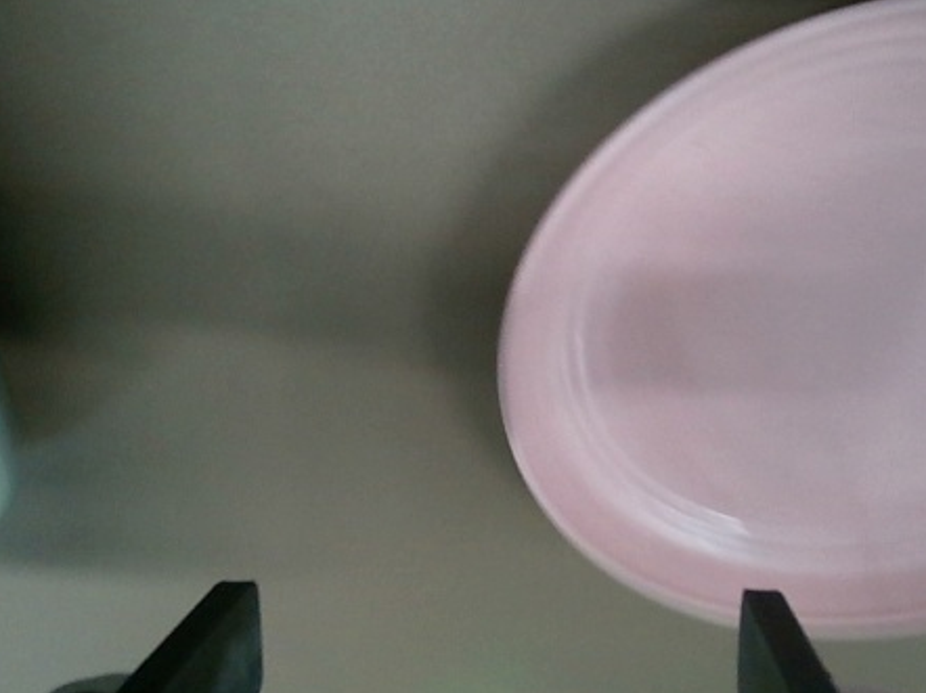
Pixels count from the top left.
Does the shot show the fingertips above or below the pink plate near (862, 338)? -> below
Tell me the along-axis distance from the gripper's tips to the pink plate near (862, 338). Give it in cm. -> roughly 6.6 centimeters
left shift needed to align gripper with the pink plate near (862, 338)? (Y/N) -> N
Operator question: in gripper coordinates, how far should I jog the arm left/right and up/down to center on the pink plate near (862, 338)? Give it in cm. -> 9.6 centimeters to the right and 5.3 centimeters up
